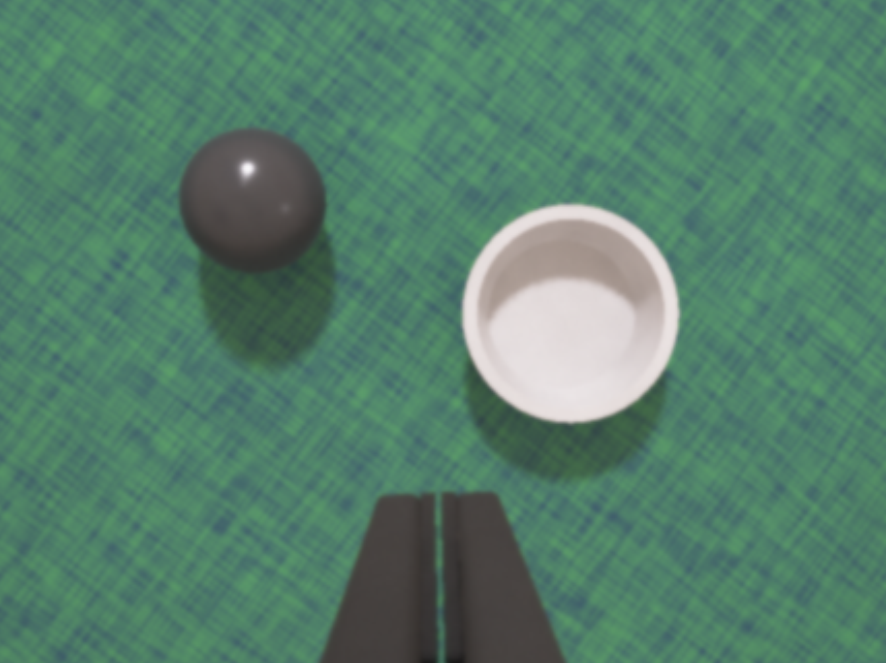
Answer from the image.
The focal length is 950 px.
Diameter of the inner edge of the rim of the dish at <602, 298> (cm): 7.0
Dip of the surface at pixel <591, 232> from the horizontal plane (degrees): 74
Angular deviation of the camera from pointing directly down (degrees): 2
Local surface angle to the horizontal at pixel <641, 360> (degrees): 73
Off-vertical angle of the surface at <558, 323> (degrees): 90
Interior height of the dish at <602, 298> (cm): 2.2
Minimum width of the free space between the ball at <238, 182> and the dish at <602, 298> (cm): 5.6
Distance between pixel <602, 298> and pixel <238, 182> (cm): 14.4
